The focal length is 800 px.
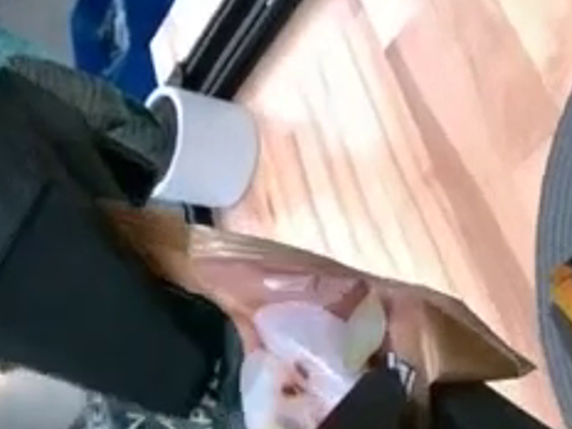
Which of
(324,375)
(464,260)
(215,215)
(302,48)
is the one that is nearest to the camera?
(324,375)

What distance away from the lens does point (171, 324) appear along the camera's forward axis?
4.77 inches

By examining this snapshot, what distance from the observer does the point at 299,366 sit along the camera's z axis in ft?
0.36

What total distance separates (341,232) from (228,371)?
1.536 feet

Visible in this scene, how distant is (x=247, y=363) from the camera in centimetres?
11.3

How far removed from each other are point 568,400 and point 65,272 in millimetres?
340

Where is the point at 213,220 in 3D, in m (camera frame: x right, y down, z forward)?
(-0.066, 0.007, 0.749)

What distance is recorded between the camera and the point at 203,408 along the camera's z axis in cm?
12.2

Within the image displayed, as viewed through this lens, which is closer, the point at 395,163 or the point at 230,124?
the point at 395,163

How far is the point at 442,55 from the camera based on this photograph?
20.70 inches

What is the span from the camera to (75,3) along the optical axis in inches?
130.68

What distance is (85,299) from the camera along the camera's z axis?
4.96 inches

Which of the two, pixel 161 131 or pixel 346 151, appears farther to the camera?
pixel 161 131

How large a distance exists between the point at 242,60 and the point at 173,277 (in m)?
0.62

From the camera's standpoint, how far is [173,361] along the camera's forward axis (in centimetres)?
12.1

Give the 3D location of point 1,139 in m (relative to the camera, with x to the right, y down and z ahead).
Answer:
(-0.045, -0.012, 0.131)

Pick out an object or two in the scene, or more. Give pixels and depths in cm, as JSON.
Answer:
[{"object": "sachet", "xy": [314, 351], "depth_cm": 10.8}]

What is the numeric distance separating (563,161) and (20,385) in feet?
12.34
